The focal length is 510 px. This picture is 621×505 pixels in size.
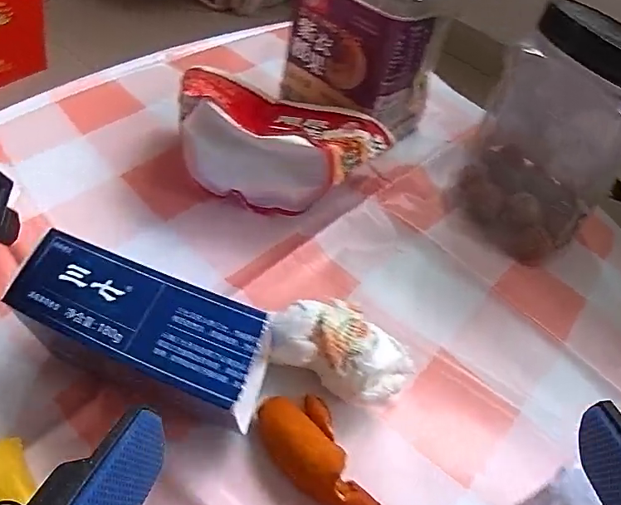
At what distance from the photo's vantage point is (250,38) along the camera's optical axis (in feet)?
1.569

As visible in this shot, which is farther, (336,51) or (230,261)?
(336,51)

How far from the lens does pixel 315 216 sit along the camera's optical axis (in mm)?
320

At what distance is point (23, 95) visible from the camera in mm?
815

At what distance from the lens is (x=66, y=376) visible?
22.3 cm

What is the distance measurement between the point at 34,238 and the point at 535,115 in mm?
308

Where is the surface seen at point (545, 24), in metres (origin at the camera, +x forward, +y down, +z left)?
(0.258, -0.137, -0.135)

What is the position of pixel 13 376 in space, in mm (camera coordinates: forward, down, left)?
(216, 58, 148)

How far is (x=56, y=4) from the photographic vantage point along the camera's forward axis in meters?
1.101

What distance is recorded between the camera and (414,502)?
210 millimetres

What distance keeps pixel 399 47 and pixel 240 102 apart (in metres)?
0.108

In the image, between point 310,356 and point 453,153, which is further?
point 453,153

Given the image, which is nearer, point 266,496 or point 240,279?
point 266,496

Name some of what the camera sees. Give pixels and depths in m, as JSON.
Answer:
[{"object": "blue box", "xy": [143, 320], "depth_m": 0.181}, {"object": "torn red cup", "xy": [275, 139], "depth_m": 0.272}]

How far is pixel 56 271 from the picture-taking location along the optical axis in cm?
19.0

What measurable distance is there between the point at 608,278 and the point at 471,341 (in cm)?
14.6

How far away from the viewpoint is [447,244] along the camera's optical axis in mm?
323

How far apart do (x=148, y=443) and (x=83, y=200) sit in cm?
23.4
